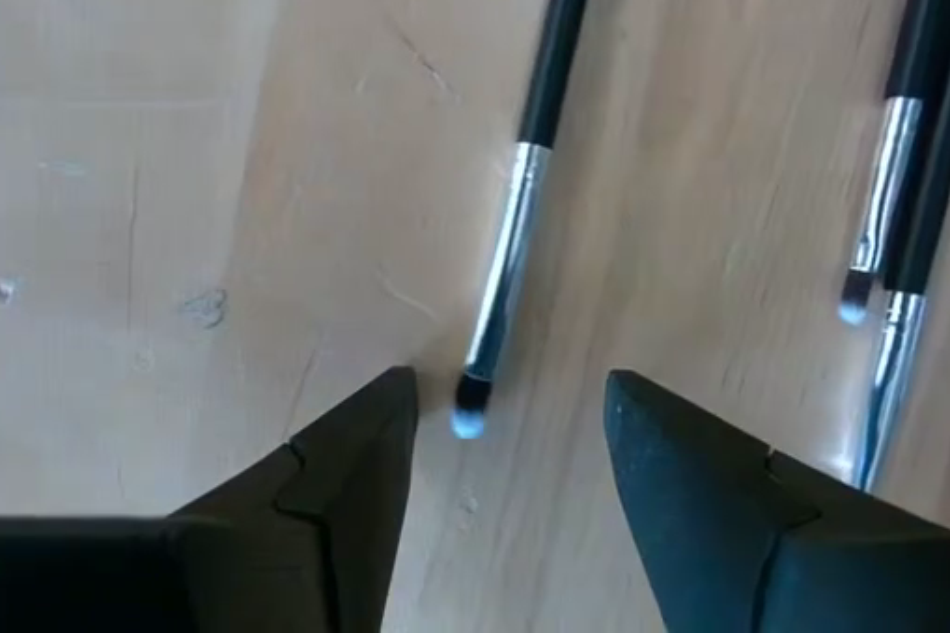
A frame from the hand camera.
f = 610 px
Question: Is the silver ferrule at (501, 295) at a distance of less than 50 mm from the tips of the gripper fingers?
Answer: Yes.

